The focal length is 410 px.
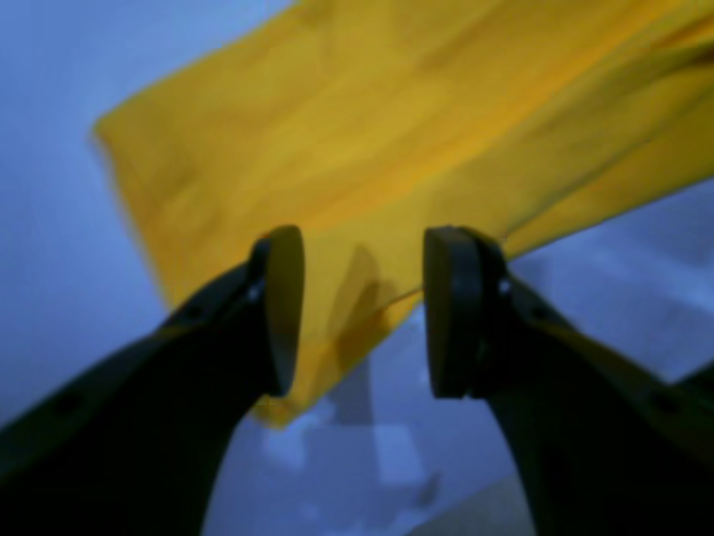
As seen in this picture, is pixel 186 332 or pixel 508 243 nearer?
pixel 186 332

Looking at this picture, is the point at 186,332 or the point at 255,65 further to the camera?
the point at 255,65

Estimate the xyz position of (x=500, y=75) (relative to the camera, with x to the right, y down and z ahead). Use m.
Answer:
(0.069, -0.092, 0.192)

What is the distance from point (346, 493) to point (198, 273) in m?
0.14

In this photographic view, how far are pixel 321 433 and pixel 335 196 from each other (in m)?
0.12

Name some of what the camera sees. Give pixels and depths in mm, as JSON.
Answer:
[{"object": "cloth", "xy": [408, 111], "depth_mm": 192}]

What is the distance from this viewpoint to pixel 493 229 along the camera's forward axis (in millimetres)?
195

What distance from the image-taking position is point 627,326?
21.7 centimetres

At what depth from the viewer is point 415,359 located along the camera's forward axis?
211mm

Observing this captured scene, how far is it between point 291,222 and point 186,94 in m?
0.07

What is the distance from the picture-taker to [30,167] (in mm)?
189

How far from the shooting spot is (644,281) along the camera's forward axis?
0.21 meters

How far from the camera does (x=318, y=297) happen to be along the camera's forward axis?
201mm

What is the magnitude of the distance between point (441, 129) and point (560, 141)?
0.188ft

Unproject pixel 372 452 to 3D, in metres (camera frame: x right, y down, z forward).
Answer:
(0.009, 0.099, 0.217)

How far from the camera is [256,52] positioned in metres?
0.18

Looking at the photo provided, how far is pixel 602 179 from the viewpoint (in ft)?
0.66

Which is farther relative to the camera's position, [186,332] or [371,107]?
[371,107]
